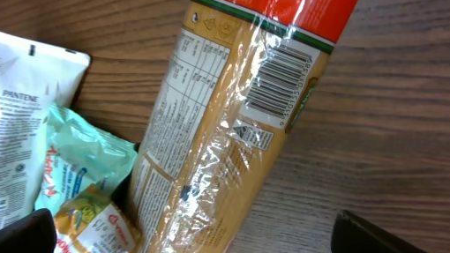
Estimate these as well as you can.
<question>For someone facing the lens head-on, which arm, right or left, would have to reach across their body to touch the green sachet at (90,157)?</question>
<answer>Left</answer>
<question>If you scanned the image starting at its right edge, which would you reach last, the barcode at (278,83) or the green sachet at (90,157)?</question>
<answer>The green sachet</answer>
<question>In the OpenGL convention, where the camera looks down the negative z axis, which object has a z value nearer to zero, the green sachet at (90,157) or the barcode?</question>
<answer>The barcode</answer>
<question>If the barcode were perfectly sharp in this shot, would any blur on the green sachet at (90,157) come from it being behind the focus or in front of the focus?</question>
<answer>Behind the focus</answer>
